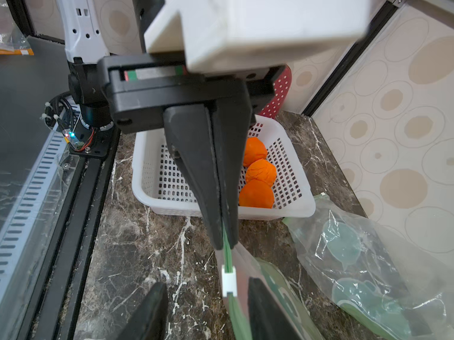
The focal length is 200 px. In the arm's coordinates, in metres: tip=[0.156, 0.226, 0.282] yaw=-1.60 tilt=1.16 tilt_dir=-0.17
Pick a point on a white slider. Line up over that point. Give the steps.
White slider: pixel (229, 281)
Going straight down, the gripper lands at: (149, 328)
Offset right in the image ≈ 0.015 m
Offset up in the image ≈ 0.007 m
Image right, in the arm's axes = (cos(yaw), sin(yaw)) = (cos(-1.60), sin(-1.60)) = (-0.029, -1.000)
Image up, in the arm's axes = (-sin(yaw), cos(yaw)) = (1.000, -0.029)
Move = offset right · image right + offset up · image up = 0.015 · (-0.029, -1.000) + 0.007 · (1.000, -0.029) = (0.007, -0.015) m
Goal = tip + move = (0.156, 0.226) + (0.007, -0.015) = (0.163, 0.211) m
Distance to move = √(0.007² + (-0.015)²) = 0.017 m
Lined up to begin with (within 0.02 m)? 0.017 < 0.02, so yes
